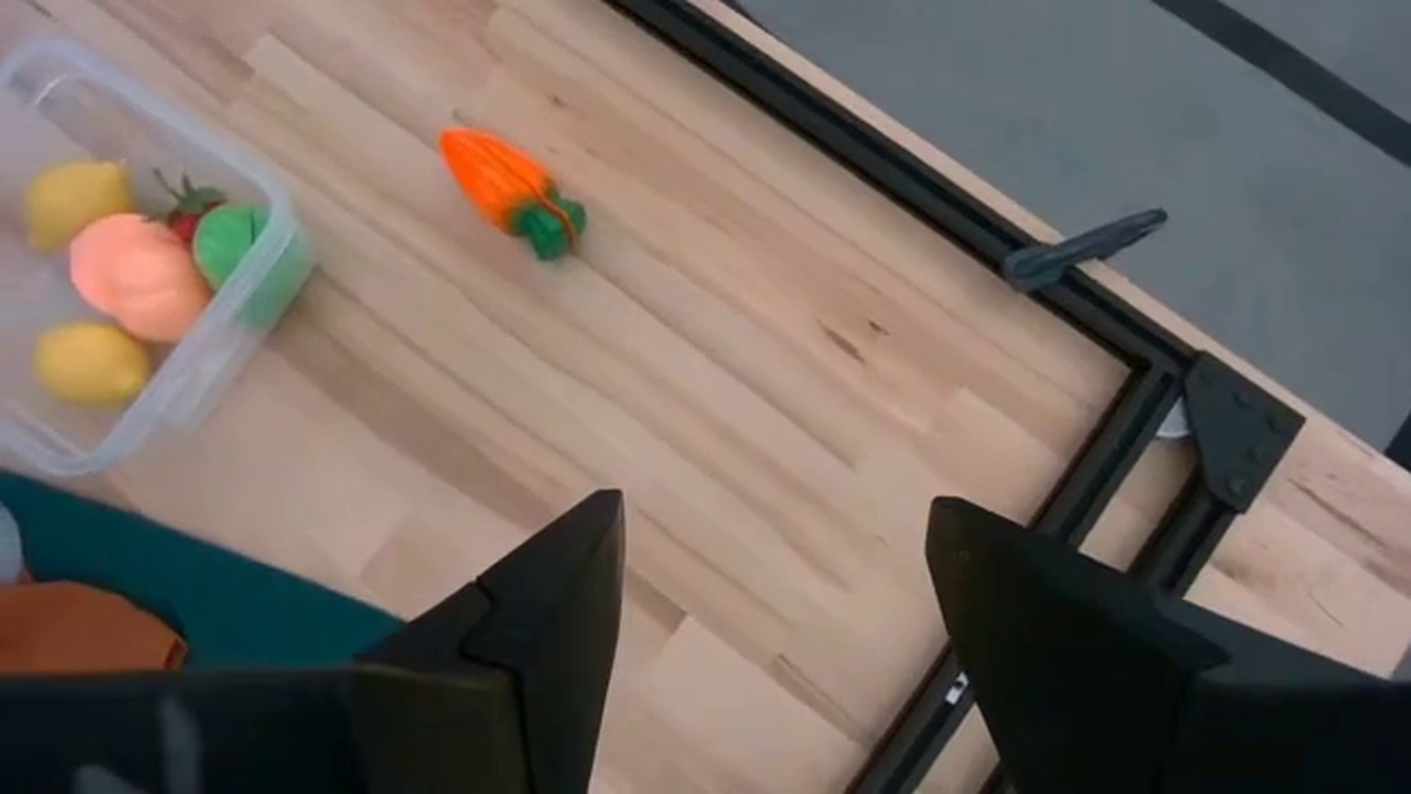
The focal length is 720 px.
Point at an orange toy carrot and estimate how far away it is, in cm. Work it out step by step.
Pixel: (508, 184)
Edges: (450, 128), (570, 248)
Size in pixels = √((570 - 450)² + (248 - 128)²) = 170 px
Actual size ≈ 9.2 cm
Distance = focal length × actual size / size in pixels = 720 × 9.2 / 170 = 39.0 cm
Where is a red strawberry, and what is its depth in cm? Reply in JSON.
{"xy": [199, 199], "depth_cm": 37.9}
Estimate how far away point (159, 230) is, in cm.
37.2
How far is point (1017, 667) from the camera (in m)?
0.09
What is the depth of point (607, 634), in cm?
9.1
